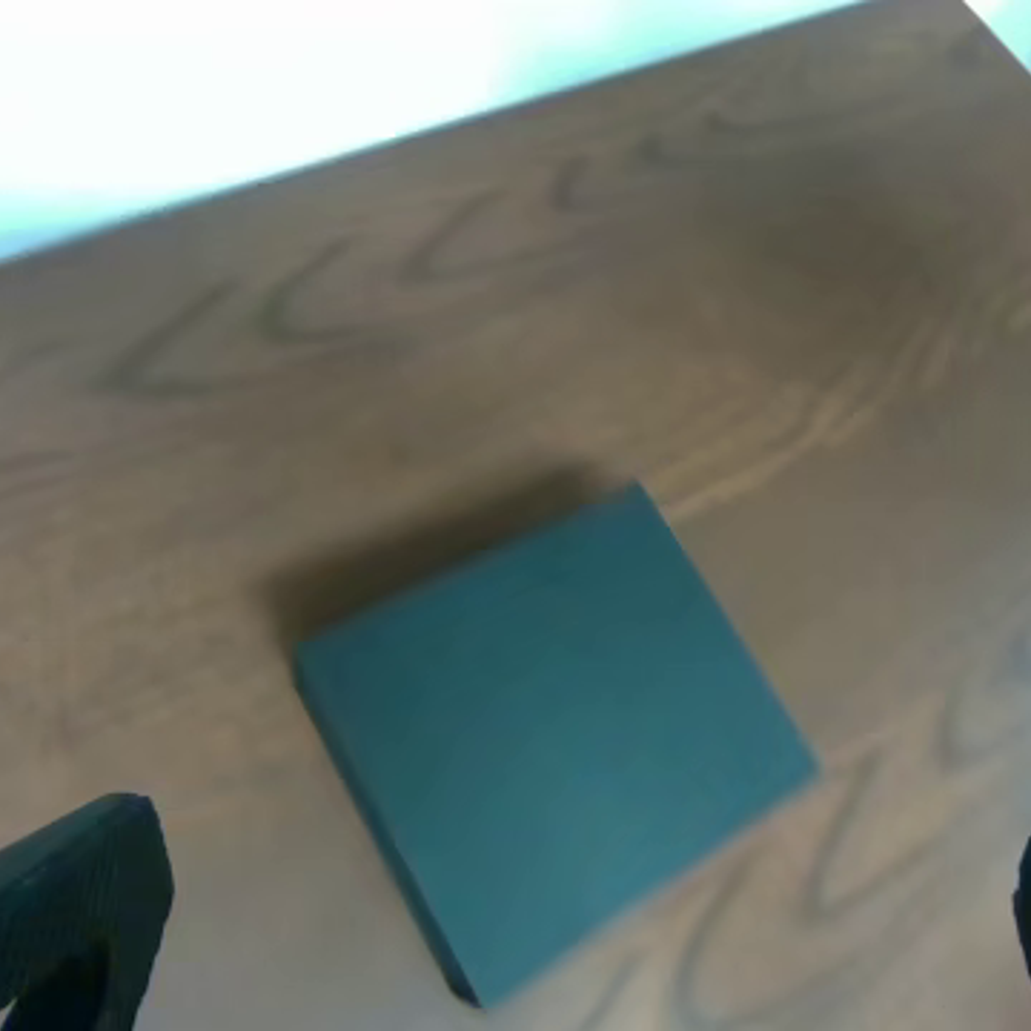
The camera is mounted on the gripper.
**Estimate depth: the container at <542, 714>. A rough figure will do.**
Approximately 45 cm.

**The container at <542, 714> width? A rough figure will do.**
Approximately 21 cm.

